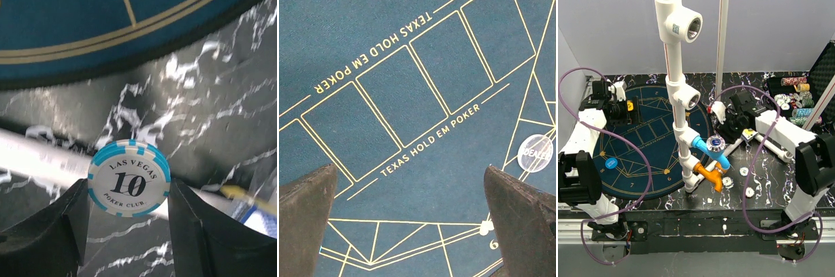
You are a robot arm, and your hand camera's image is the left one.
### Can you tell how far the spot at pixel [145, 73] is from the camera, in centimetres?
21 cm.

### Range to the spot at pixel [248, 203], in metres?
0.18 m.

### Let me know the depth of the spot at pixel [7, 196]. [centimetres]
23 cm.

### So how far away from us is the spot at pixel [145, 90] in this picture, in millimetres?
210 mm.

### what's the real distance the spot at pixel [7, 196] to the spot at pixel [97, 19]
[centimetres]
15 cm.

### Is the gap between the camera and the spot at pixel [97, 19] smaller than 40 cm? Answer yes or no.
Yes.

